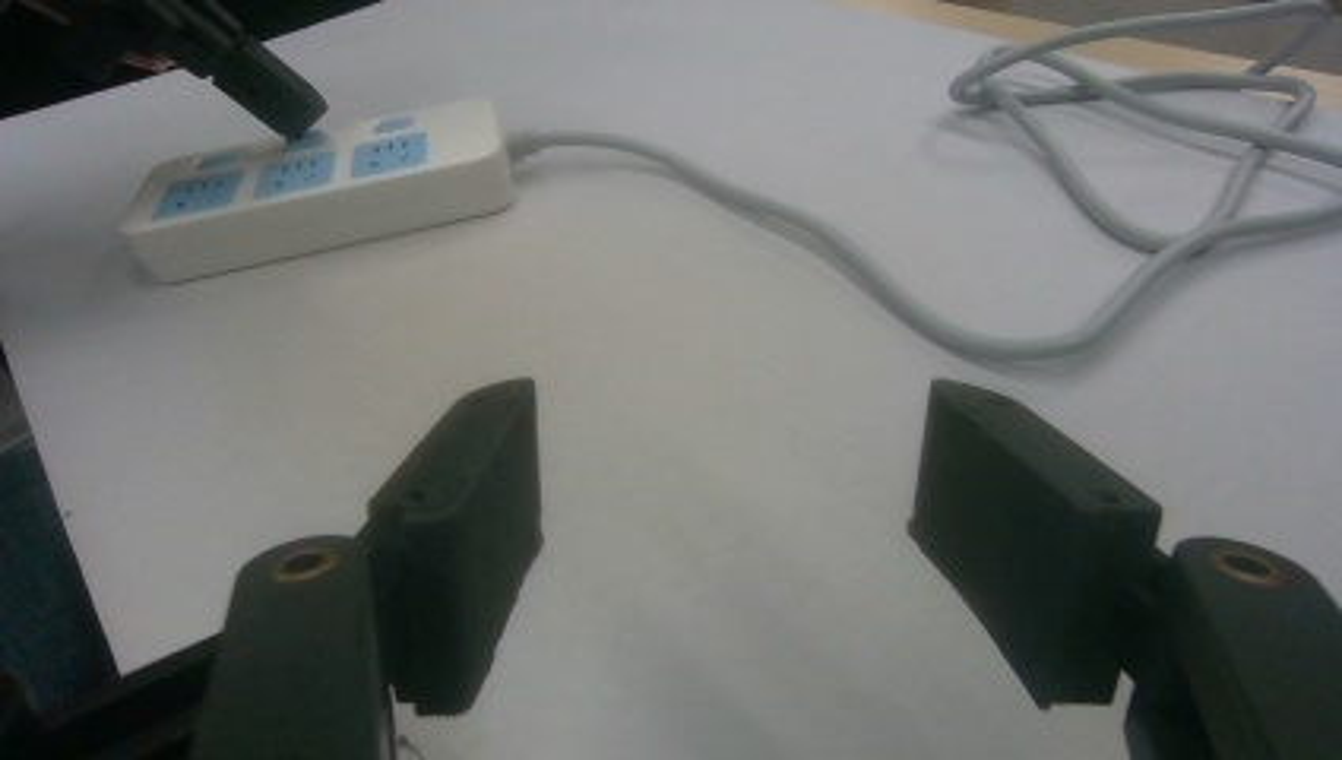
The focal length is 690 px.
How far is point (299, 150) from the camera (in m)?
0.316
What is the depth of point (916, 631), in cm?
17.4
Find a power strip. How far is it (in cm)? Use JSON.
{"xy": [254, 204], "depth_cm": 29.0}
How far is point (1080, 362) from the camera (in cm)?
23.1
